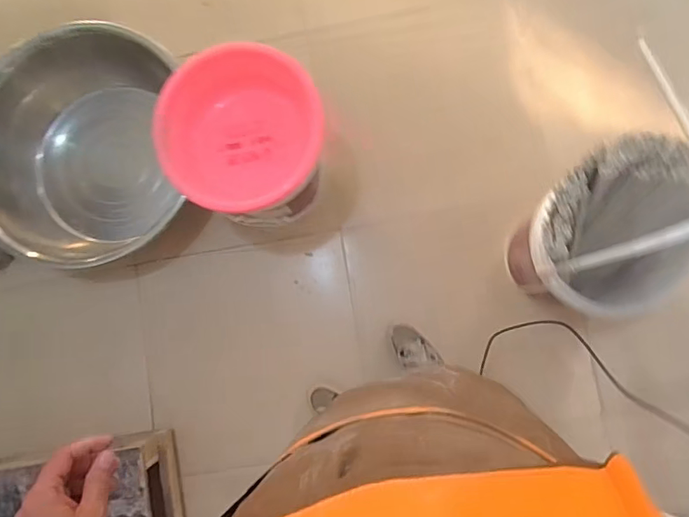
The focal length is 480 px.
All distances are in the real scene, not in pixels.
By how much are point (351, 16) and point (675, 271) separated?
1.11m

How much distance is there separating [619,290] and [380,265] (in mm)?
601

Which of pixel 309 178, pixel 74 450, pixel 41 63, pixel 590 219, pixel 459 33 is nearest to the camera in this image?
pixel 74 450

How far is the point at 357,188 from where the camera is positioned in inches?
53.48

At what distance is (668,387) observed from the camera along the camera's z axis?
1.12m

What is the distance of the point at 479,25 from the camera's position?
4.537 feet

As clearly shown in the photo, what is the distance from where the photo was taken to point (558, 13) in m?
1.35

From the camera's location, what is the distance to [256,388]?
4.234 ft

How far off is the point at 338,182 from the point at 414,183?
216 mm

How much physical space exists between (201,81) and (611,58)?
3.577 feet

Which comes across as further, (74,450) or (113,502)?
(113,502)

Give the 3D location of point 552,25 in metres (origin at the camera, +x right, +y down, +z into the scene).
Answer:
(0.587, -0.659, 1.360)

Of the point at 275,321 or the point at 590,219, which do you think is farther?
the point at 275,321

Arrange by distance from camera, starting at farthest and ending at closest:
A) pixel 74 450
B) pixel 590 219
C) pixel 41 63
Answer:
pixel 41 63 → pixel 590 219 → pixel 74 450

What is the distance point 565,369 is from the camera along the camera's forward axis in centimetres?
129.2

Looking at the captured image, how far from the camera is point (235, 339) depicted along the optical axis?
1.33m

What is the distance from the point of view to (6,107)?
1.25 metres

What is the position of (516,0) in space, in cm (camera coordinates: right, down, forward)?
(48.9, -73.5, 137.2)

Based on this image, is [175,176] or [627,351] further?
[627,351]

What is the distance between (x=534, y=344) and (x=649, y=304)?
11.63 inches

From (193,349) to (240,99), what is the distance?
712 millimetres

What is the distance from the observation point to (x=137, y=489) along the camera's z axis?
1095mm

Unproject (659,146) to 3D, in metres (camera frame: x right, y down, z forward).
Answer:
(0.567, -0.202, 0.869)
